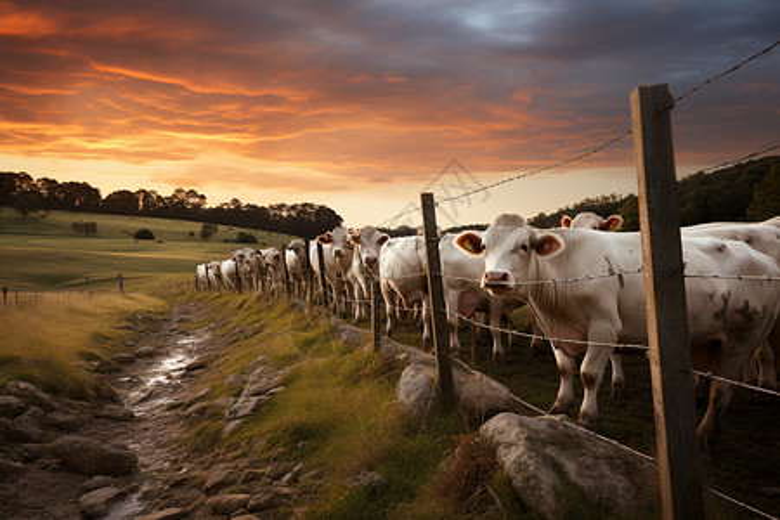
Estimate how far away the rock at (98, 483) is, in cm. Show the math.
Edge pixels: (80, 488), (113, 480)
Real size ~ 40.3 cm
Apparent size = sqrt((113 - 80)**2 + (488 - 480)**2) = 34 px
Focal length ~ 500 px
Depth = focal length * real size / apparent size = 500 * 40.3 / 34 = 592.6 cm
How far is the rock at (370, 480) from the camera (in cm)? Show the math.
Edge pixels: (349, 480), (387, 480)
Real size ~ 32.4 cm
Apparent size = 387 - 349 = 38 px
Depth = focal length * real size / apparent size = 500 * 32.4 / 38 = 426.3 cm
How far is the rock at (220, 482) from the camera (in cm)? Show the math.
Edge pixels: (202, 487), (234, 472)
Real size ~ 38.5 cm
Apparent size = sqrt((234 - 202)**2 + (487 - 472)**2) = 35 px
Depth = focal length * real size / apparent size = 500 * 38.5 / 35 = 550.0 cm
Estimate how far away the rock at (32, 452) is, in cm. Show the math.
Edge pixels: (21, 451), (46, 451)
Real size ~ 32.9 cm
Apparent size = 46 - 21 = 25 px
Depth = focal length * real size / apparent size = 500 * 32.9 / 25 = 658.0 cm
